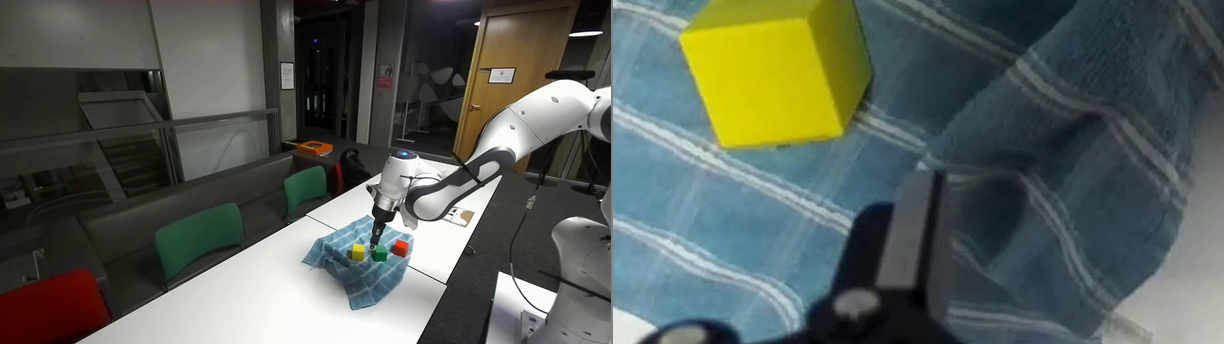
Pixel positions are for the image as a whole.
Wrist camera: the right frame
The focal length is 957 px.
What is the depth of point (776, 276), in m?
0.458
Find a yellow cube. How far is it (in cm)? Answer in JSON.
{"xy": [774, 66], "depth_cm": 34.2}
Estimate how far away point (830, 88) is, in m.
0.346
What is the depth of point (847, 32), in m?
0.370
